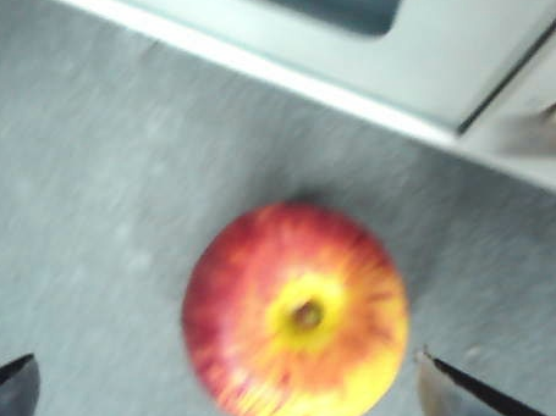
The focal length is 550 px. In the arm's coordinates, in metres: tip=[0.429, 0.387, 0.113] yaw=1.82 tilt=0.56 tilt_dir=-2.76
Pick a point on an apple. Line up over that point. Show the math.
Apple: at (296, 320)
Where the gripper would land: (241, 368)
Gap right in the image ≈ 0.016 m
Gap up in the image ≈ 0.014 m
Image right, in the arm's axes = (cos(yaw), sin(yaw)) = (cos(1.82), sin(1.82)) = (-0.247, 0.969)
Image up, in the arm's axes = (-sin(yaw), cos(yaw)) = (-0.969, -0.247)
Move = gap right * image right + gap up * image up = 0.016 * (-0.247, 0.969) + 0.014 * (-0.969, -0.247) = (-0.018, 0.012) m
Target = tip + move = (0.429, 0.387) + (-0.018, 0.012) = (0.411, 0.399) m
Distance to move = sqrt((-0.018)^2 + 0.012^2) = 0.022 m
Lined up to begin with (within 0.02 m)? 0.022 >= 0.02, so no
